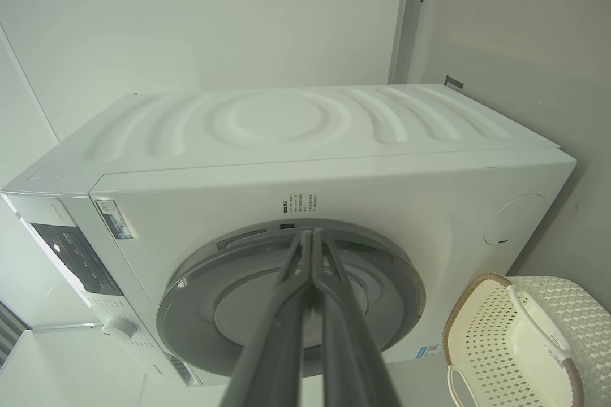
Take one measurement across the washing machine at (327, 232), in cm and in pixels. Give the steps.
Real size ≈ 76.2 cm
Endpoints: (40, 244), (536, 225)
Size in pixels = sqrt((536 - 40)^2 + (244 - 225)^2) = 496 px
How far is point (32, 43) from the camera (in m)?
0.694
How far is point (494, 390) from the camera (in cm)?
54.0
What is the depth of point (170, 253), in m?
0.399
